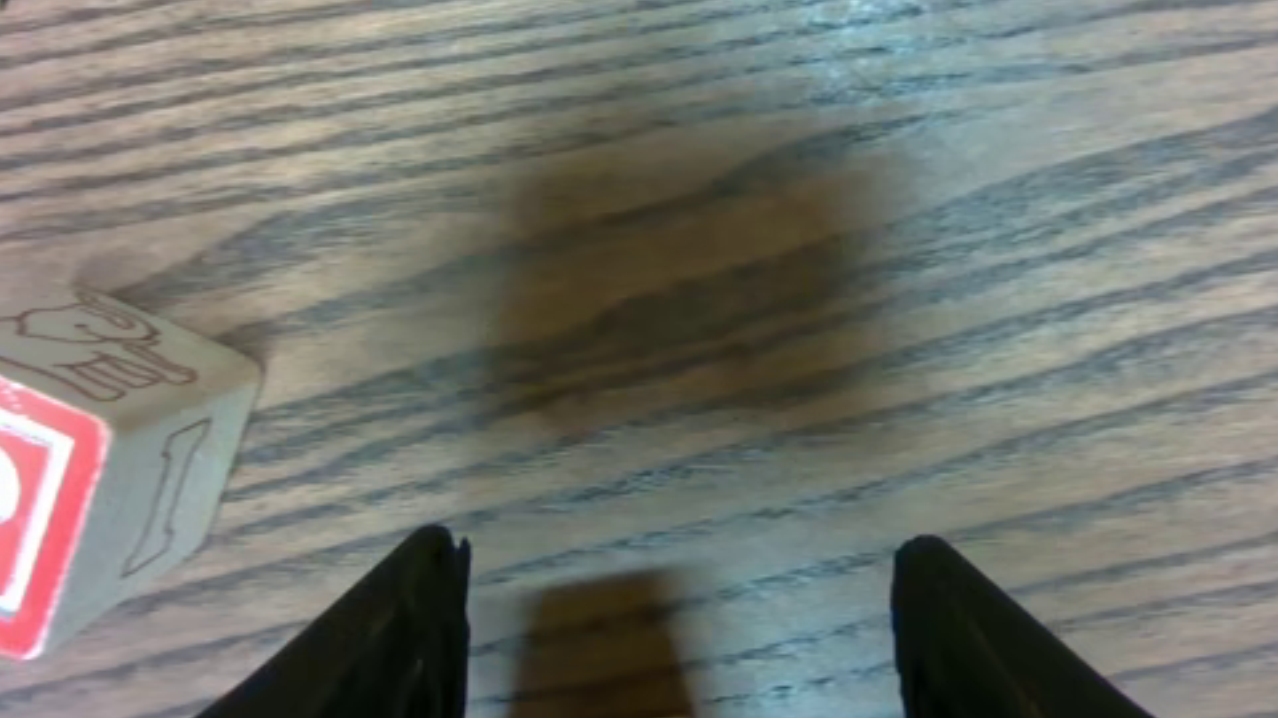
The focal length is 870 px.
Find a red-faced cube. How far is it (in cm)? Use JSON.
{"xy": [54, 410], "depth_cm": 9.1}
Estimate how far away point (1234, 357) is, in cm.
11.5
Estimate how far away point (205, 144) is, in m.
0.119
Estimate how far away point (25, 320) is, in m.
0.104
